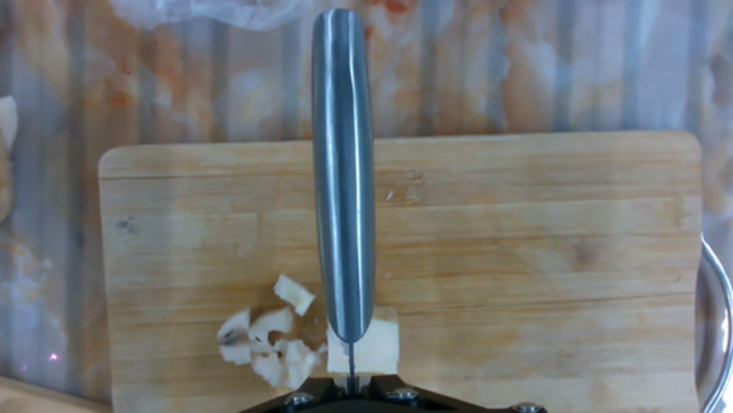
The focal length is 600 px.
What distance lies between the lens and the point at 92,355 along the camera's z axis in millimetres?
345

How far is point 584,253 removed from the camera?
1.127 feet

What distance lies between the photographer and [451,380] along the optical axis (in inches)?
13.41

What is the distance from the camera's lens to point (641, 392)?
347 mm

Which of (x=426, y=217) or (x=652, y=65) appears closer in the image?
(x=426, y=217)

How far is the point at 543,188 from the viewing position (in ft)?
1.122

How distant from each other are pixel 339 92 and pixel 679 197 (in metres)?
0.265

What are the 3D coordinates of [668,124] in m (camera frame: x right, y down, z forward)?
(0.179, -0.048, 0.363)

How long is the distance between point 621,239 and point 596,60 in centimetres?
10.6

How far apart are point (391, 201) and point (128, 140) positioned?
15.5cm

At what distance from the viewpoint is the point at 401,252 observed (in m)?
0.338

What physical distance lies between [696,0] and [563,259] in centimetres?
17.4

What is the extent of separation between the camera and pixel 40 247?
343 millimetres

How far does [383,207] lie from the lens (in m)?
0.337

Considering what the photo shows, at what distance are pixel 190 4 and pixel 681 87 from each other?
0.937 ft

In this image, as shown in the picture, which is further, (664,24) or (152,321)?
(664,24)

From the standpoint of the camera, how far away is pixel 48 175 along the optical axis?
34.2cm

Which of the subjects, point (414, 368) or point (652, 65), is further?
point (652, 65)

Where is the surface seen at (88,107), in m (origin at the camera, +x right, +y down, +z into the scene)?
(-0.158, -0.056, 0.343)

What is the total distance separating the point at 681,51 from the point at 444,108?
0.476 feet

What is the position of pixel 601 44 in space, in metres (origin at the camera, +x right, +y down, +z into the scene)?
(0.138, -0.095, 0.360)
